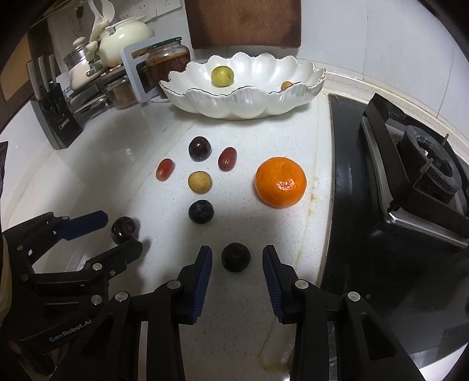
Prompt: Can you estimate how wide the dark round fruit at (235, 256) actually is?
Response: 2.1 cm, roughly.

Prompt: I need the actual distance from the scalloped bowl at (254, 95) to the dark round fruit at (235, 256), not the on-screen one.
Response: Somewhere around 16.3 cm.

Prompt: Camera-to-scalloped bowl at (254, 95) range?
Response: 17.4 cm, roughly.

